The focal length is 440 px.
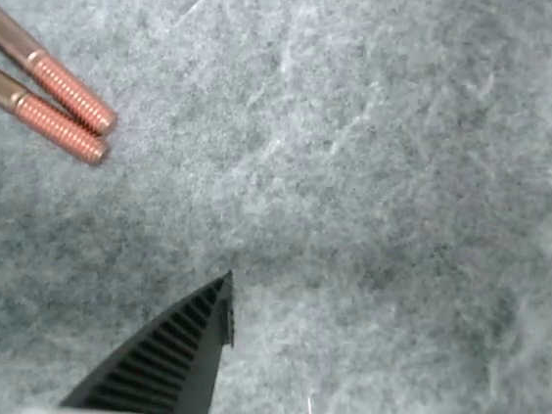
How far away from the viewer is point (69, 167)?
0.143 m

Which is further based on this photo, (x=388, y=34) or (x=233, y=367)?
(x=388, y=34)

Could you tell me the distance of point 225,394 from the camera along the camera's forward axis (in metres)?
0.141

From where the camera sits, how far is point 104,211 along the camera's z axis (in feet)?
0.469

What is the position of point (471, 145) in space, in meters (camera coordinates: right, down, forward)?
(0.070, -0.022, 0.162)

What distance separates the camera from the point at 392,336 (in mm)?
150

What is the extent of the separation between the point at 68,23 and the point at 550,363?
0.202 metres

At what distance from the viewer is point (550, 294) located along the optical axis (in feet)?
0.519

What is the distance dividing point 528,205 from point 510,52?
5.7 centimetres

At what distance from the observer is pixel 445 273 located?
0.508 ft

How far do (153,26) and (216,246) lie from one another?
0.078 metres

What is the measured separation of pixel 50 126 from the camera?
137mm

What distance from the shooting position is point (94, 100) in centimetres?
14.1

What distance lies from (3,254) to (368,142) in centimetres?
12.6

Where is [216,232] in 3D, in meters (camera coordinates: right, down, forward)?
(-0.020, 0.009, 0.147)

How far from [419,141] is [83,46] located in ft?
0.394

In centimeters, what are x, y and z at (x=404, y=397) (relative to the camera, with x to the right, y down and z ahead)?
(4.3, 6.3, 14.7)

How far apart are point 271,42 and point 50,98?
0.252ft

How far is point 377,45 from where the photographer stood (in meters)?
0.162
